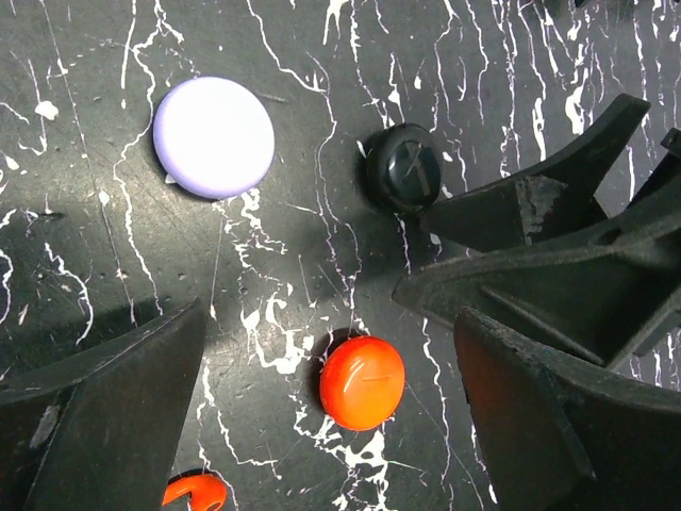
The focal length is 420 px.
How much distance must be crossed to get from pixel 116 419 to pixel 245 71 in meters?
0.159

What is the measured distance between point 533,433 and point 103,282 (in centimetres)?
15.8

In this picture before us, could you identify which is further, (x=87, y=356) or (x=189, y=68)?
(x=189, y=68)

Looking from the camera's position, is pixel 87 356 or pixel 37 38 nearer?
pixel 87 356

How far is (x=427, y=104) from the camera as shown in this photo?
0.827 feet

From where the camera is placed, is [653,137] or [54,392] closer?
[54,392]

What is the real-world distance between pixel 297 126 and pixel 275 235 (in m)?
0.056

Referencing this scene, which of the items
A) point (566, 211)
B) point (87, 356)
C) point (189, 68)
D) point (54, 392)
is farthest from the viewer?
point (566, 211)

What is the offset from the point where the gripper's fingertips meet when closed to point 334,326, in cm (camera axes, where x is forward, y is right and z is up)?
(7.6, 0.3, -1.8)

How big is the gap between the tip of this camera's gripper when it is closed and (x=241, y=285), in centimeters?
6.3

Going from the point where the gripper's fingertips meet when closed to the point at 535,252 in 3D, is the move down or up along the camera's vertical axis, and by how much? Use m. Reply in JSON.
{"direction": "up", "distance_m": 0.021}

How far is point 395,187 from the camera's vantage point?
21.8cm

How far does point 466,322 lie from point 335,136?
127 mm

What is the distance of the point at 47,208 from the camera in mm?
154

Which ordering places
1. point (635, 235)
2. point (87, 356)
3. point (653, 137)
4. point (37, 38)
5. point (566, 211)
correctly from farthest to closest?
point (653, 137), point (566, 211), point (37, 38), point (635, 235), point (87, 356)

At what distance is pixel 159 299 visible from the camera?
177mm

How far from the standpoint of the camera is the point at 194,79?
16.5cm

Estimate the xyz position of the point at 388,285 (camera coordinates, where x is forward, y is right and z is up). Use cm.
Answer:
(24.4, 3.3, -1.6)

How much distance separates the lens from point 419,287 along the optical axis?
0.556 feet

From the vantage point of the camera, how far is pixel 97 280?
16.4cm

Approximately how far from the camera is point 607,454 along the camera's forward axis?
0.065 m

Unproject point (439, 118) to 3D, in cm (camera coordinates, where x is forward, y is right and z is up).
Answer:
(25.8, 6.7, 8.7)

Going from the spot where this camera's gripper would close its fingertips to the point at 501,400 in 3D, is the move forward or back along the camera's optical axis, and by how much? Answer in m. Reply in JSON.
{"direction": "back", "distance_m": 0.044}

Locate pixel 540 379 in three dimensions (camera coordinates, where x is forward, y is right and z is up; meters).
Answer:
(0.086, 0.043, -0.025)

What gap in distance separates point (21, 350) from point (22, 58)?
0.349 ft

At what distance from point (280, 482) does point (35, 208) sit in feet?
0.554

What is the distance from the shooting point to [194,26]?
178 millimetres
